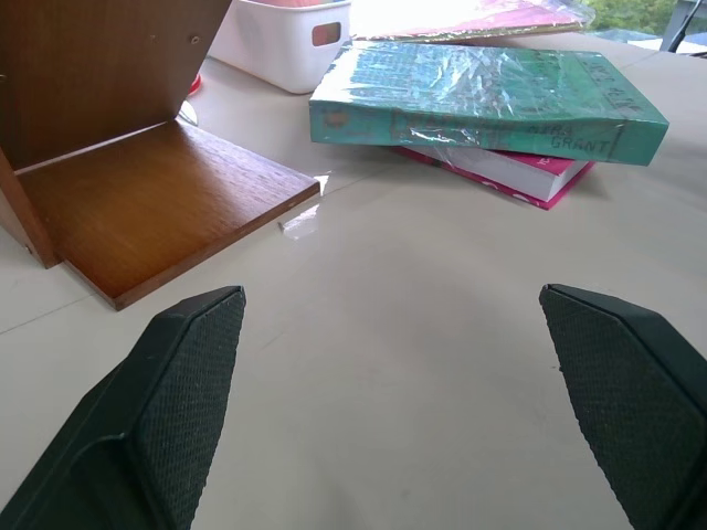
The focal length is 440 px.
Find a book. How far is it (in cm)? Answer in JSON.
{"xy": [486, 99], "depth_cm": 30.5}
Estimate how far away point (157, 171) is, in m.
0.293
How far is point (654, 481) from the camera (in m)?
0.066
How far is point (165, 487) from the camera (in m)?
0.062
